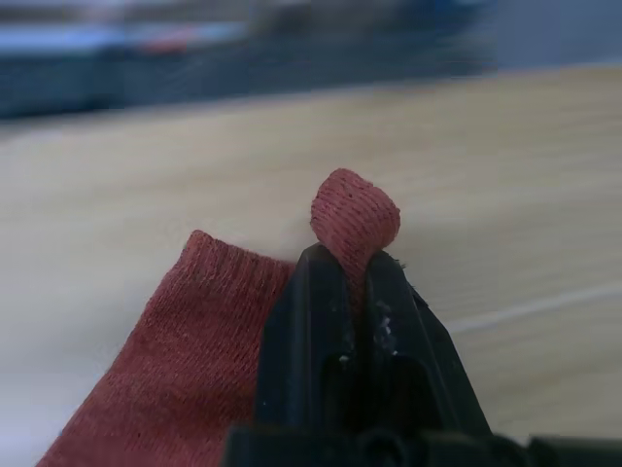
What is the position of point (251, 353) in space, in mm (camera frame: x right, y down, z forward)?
(-14, 28, 88)

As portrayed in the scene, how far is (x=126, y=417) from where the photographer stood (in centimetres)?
8.0

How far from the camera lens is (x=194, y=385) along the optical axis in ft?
0.275

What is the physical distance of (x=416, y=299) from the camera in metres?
0.076

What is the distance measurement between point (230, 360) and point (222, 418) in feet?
0.040

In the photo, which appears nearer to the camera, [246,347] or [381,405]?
[381,405]

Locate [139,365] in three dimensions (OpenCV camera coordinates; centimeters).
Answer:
(-3.9, 3.0, 8.6)

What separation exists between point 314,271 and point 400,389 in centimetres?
2.7

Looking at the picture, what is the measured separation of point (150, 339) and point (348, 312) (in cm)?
5.0

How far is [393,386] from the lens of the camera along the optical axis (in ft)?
0.205

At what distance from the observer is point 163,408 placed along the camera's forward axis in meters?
0.081

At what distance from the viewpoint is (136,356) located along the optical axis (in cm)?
8.7

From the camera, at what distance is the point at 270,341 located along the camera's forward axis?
6.8 centimetres

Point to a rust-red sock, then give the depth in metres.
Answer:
[185,370], 0.085 metres

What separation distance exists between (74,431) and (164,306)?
0.030m

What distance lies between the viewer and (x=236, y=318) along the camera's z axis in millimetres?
91

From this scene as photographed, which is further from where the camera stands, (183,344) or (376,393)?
(183,344)
